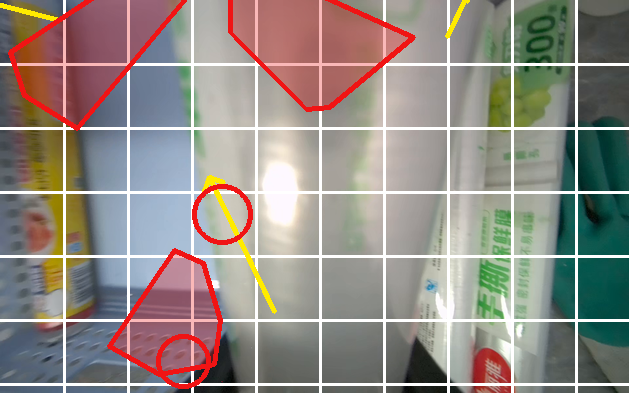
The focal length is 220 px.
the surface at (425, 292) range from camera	16 cm
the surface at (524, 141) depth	15 cm
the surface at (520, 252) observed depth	15 cm
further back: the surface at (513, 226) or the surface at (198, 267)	the surface at (198, 267)
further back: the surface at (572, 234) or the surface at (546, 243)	the surface at (572, 234)
